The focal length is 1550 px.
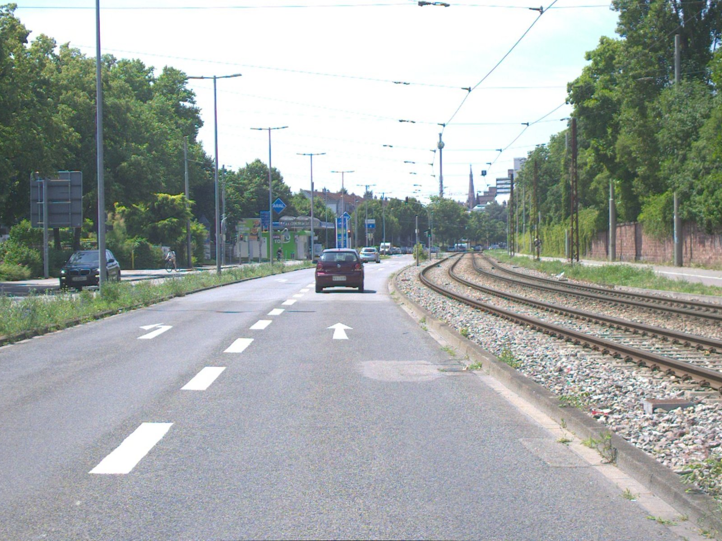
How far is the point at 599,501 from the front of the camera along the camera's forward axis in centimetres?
916

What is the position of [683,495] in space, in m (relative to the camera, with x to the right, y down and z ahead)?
(1.86, 1.29, 8.95)

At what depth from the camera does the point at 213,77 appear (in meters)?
65.3

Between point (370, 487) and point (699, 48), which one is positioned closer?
point (370, 487)

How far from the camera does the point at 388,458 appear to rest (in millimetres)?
11161

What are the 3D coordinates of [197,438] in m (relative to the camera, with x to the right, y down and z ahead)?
(-1.29, 1.32, 12.24)

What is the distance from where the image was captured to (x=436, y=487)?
391 inches

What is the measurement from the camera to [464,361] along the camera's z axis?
20.5m

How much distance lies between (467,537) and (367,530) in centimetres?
55

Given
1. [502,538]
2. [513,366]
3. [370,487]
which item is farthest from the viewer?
[513,366]

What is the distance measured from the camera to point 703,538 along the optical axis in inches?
318

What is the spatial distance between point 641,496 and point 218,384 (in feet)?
26.8

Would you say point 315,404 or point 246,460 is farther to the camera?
point 315,404

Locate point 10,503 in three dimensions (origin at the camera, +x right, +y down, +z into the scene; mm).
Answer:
(-2074, 1371, 9126)

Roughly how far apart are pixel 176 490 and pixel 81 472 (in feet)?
3.59

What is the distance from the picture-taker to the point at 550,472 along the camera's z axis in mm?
10464

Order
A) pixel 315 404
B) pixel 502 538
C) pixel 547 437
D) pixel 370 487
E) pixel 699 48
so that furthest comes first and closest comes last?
pixel 699 48 > pixel 315 404 > pixel 547 437 > pixel 370 487 > pixel 502 538

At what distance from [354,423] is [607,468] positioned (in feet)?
11.0

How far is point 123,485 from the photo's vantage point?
32.1ft

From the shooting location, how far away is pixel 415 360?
2085 centimetres

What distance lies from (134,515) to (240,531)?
2.70ft

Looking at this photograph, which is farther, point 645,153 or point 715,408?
point 645,153

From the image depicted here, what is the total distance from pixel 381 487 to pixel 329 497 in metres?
0.58
